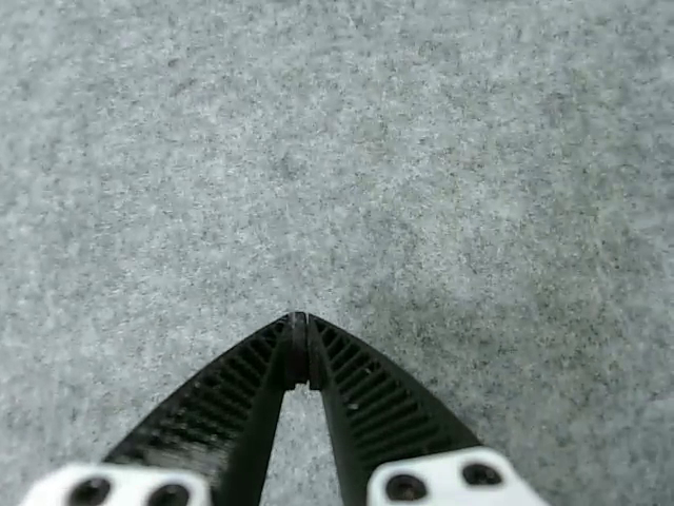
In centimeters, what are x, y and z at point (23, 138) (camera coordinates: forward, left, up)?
(19.9, 12.5, 4.5)

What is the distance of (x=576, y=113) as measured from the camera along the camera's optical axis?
166 millimetres

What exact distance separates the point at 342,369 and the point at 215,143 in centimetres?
11.3

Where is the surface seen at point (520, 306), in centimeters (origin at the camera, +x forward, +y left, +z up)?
(14.9, -6.1, -1.8)

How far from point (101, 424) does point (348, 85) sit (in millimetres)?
148

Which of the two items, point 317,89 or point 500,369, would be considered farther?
point 317,89

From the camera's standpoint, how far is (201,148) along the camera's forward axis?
0.608 feet

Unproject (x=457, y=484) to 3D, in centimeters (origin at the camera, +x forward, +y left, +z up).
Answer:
(7.1, -2.0, -3.5)

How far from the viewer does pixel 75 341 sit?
170 millimetres

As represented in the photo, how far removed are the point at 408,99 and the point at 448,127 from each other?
0.061 ft

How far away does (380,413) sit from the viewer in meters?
0.09

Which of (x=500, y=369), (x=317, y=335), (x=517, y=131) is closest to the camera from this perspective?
(x=317, y=335)

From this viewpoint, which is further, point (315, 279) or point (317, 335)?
point (315, 279)

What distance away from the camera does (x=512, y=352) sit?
14.6 centimetres

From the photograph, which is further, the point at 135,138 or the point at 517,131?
the point at 135,138

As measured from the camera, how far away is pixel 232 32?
199 mm

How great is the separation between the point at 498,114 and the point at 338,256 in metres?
0.08

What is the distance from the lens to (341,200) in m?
0.17

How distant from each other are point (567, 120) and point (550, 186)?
25 mm

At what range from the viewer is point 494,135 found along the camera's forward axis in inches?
6.61

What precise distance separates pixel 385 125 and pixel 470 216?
0.150 feet

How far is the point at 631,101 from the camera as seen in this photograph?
0.537 ft

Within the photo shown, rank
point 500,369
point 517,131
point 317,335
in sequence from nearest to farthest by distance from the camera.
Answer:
point 317,335
point 500,369
point 517,131
